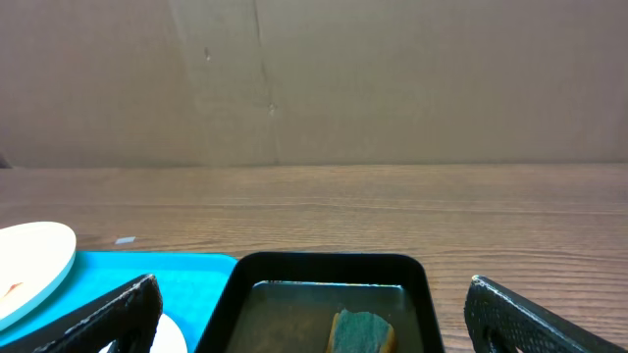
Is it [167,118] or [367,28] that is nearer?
[367,28]

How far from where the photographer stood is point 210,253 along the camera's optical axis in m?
0.409

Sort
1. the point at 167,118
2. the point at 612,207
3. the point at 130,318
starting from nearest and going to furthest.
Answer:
the point at 130,318
the point at 612,207
the point at 167,118

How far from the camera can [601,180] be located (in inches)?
19.52

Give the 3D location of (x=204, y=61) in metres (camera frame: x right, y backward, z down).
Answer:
(-0.190, -0.566, -0.203)

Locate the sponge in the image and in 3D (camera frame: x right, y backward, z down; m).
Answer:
[361, 330], at (0.041, -0.255, 0.125)

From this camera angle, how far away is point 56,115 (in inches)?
26.82

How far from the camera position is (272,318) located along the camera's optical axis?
30.5 cm

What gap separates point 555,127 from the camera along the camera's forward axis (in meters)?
0.539

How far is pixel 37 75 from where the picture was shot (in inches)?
25.23

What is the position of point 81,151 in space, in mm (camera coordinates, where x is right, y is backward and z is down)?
(-522, -718, -54)

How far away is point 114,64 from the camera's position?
59.9 centimetres

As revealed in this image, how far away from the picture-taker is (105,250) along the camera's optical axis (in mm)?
432

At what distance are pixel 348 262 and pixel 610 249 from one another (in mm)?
305

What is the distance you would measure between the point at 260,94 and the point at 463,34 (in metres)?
0.349

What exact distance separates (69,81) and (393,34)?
2.082 feet

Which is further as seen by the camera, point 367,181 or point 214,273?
point 367,181

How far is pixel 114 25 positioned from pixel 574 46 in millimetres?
758
